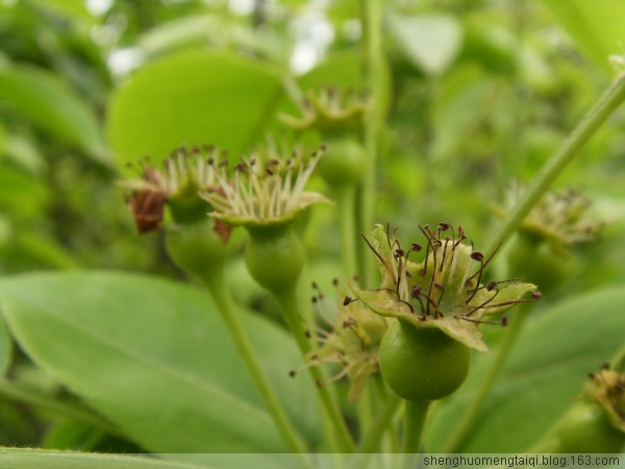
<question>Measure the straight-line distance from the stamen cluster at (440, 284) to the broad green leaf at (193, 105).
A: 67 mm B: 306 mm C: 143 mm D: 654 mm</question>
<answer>A</answer>
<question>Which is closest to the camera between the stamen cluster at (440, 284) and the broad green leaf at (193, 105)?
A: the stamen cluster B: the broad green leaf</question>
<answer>A</answer>
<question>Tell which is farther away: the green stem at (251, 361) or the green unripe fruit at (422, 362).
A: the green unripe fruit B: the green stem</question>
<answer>B</answer>
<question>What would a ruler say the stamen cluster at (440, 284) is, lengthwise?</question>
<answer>15 mm</answer>
